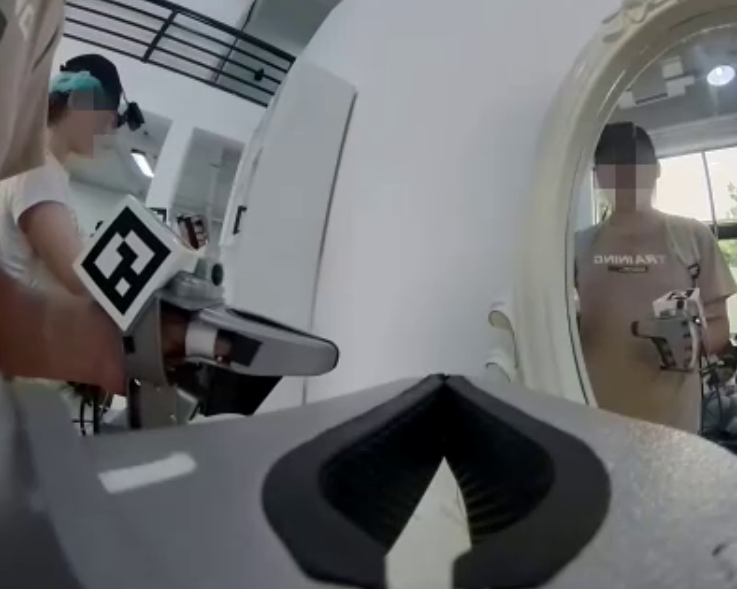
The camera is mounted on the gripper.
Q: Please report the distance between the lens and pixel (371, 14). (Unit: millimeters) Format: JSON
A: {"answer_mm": 990}
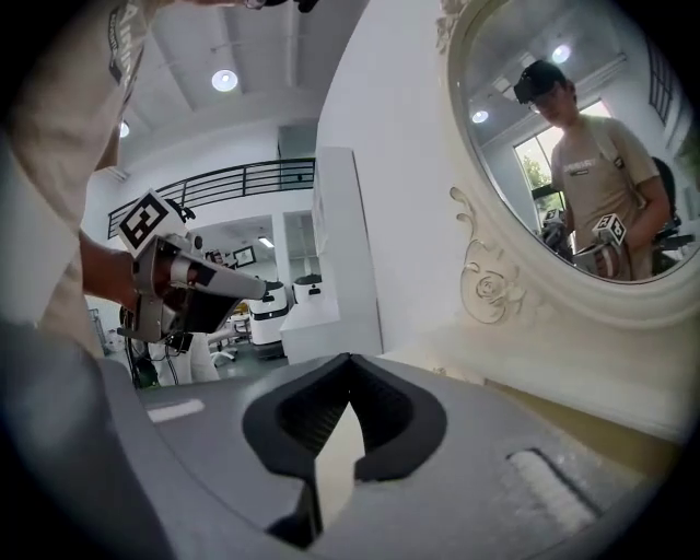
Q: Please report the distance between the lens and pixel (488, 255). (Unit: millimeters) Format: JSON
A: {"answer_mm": 270}
